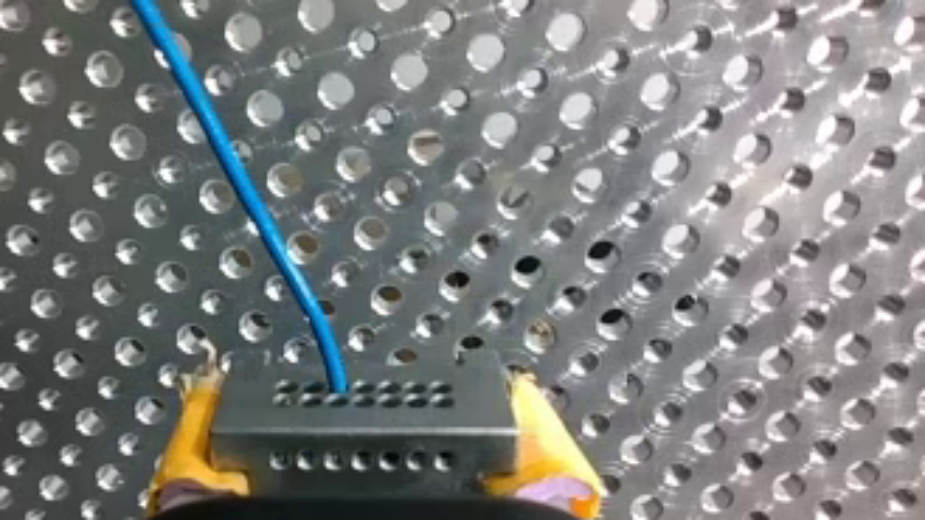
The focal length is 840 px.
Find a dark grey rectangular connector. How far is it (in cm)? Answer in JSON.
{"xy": [406, 437], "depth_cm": 11.1}
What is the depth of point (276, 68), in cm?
22.5
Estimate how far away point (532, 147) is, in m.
0.224
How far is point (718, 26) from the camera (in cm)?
21.0
